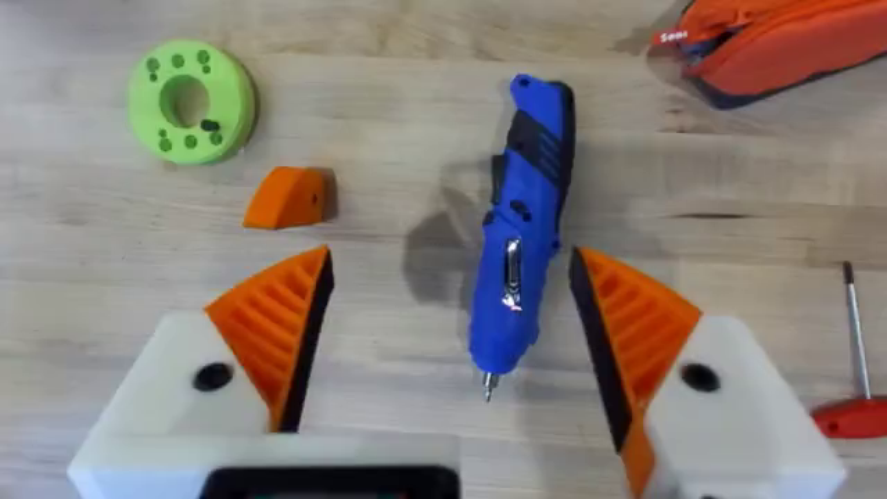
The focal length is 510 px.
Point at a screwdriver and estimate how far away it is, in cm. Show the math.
Pixel: (520, 236)
Edge pixels: (482, 233), (559, 245)
Size in pixels = √((559 - 482)² + (245 - 233)²) = 78 px
Real size ≈ 5.3 cm
Distance from the camera = focal length × real size / size in pixels = 510 × 5.3 / 78 = 34.7 cm
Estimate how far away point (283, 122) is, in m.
0.380
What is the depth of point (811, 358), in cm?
37.2
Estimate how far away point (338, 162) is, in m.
0.380
